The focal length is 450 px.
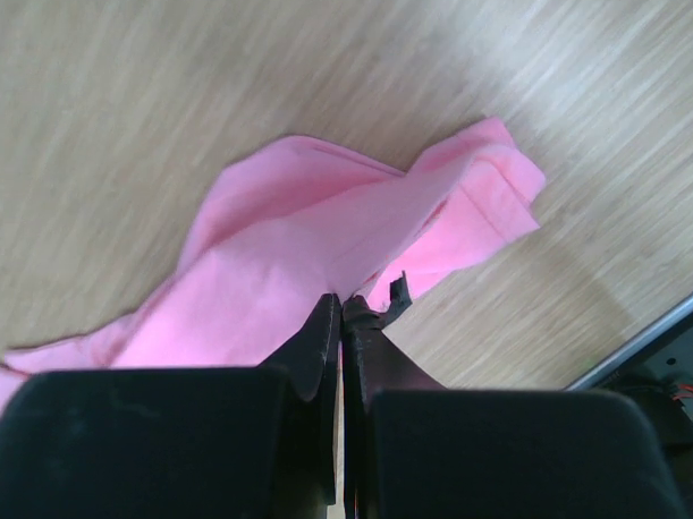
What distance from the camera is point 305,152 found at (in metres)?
0.297

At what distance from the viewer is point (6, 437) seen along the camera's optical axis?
0.105ft

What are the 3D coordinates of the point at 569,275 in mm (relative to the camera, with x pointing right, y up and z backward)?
(160, -12, -316)

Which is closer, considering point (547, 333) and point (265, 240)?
point (265, 240)

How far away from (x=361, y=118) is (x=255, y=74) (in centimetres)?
7.3

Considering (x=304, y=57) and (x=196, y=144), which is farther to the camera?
(x=196, y=144)

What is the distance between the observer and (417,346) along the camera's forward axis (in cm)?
35.2

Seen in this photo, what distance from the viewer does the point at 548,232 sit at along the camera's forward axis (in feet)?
0.997

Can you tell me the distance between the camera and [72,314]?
37.3 cm

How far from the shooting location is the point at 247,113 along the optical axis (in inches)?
11.52

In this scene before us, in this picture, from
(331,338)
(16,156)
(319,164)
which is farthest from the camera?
(16,156)

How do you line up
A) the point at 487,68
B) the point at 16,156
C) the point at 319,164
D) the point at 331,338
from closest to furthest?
1. the point at 331,338
2. the point at 487,68
3. the point at 319,164
4. the point at 16,156

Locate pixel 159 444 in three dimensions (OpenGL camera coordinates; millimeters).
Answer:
(-13, -13, -31)

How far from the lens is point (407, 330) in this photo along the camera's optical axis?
347mm

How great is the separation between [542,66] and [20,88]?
0.342m

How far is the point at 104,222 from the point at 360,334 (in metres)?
0.297

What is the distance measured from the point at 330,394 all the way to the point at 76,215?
0.331 metres

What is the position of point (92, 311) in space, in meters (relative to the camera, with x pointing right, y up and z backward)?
(-0.211, -0.043, -0.369)

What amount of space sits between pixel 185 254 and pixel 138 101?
0.361ft

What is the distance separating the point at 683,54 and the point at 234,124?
10.90 inches

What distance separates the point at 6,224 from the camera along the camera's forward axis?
0.344 metres

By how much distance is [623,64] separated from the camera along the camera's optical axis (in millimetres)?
259

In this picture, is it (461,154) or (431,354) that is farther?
(431,354)
